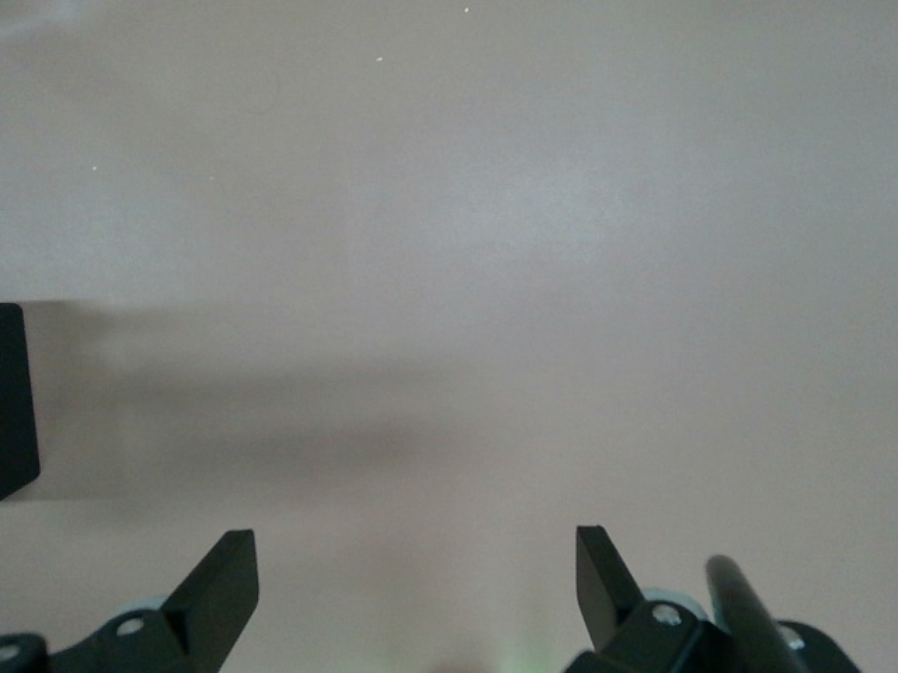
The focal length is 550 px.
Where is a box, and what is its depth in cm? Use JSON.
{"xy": [13, 398], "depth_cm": 62.2}
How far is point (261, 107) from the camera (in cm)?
62.6
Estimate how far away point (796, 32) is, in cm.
61.0
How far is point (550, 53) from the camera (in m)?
0.61
